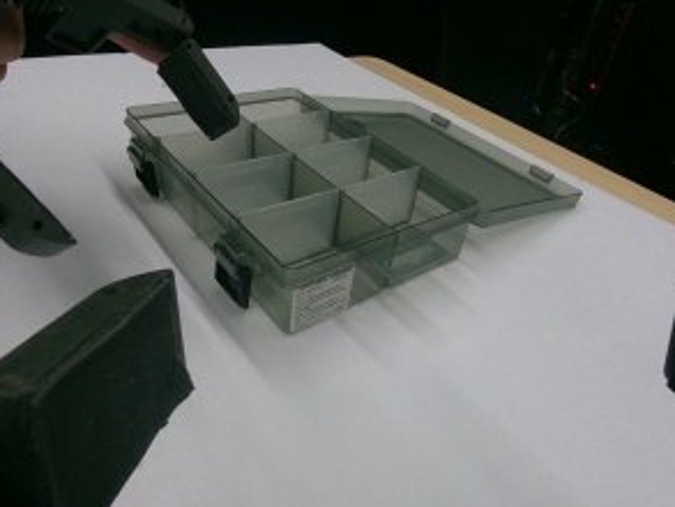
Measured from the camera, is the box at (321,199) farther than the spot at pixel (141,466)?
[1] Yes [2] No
[1]
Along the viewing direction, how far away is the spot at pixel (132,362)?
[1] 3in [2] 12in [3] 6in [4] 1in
[1]
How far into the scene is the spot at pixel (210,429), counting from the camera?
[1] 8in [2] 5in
[1]
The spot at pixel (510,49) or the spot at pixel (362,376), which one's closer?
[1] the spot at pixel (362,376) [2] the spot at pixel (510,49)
[1]
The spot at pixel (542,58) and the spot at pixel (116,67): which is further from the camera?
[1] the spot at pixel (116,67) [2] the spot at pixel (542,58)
[2]
